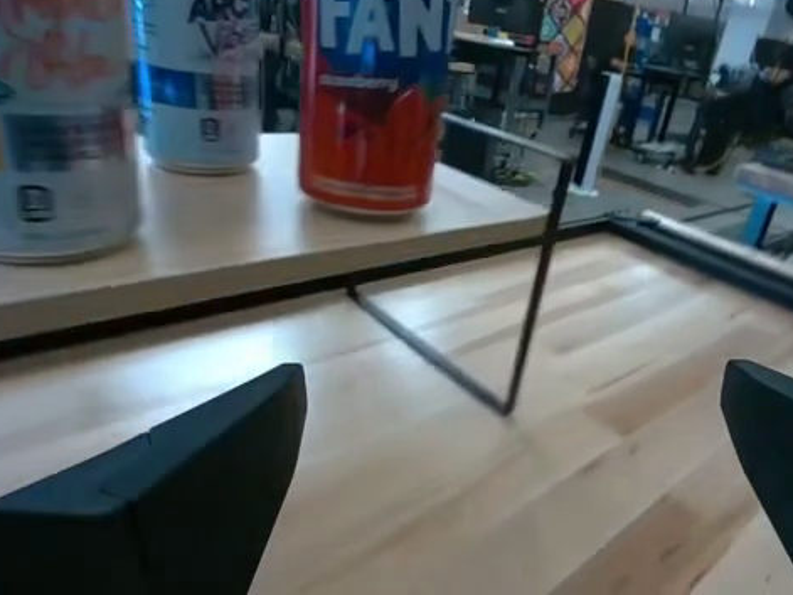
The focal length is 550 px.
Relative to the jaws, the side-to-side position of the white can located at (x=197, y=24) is 0.132 m left.
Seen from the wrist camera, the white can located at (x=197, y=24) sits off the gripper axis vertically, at 0.088 m up.
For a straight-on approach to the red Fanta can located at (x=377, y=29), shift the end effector 0.045 m left and 0.081 m up.
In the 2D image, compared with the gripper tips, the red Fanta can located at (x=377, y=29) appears higher.
